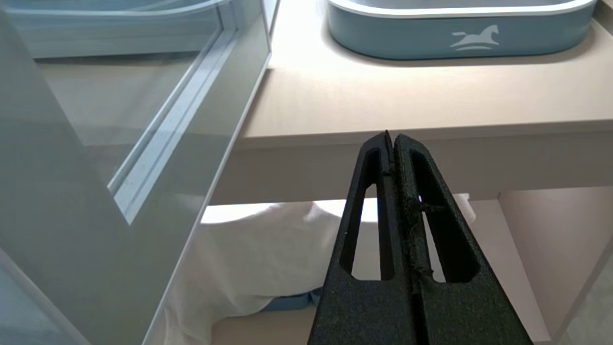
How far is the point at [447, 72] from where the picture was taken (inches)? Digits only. 18.9
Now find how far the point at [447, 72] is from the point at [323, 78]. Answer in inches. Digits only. 5.5
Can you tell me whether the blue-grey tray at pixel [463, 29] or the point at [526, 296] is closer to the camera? blue-grey tray at pixel [463, 29]
